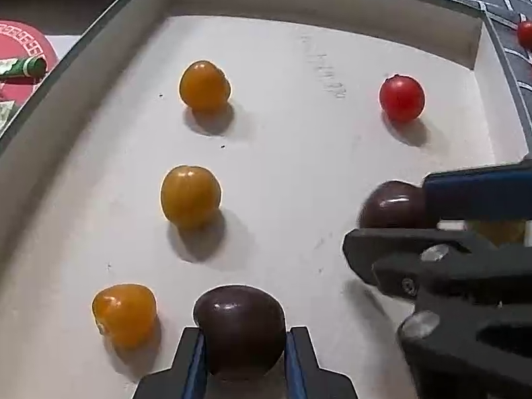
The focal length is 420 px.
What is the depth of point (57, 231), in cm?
15.5
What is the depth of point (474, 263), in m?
0.075
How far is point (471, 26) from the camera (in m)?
0.207
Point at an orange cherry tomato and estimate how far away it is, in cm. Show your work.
Position in the image: (124, 309)
Endpoints: (118, 285), (134, 347)
Span in pixels = sqrt((134 - 118)^2 + (347 - 285)^2) = 64 px
Real span ≈ 2.0 cm
Depth = focal length * real span / span in pixels = 420 * 2.0 / 64 = 13.1 cm
